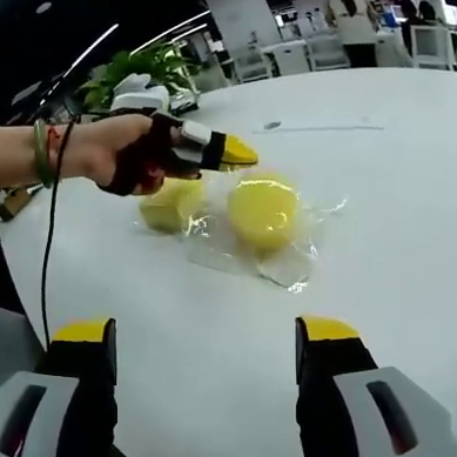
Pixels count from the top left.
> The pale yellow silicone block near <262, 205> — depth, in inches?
10.2 inches.
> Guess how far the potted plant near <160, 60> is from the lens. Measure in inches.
27.5 inches.
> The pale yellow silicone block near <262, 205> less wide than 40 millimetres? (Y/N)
N.
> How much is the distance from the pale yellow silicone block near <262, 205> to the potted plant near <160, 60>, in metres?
0.691 metres.
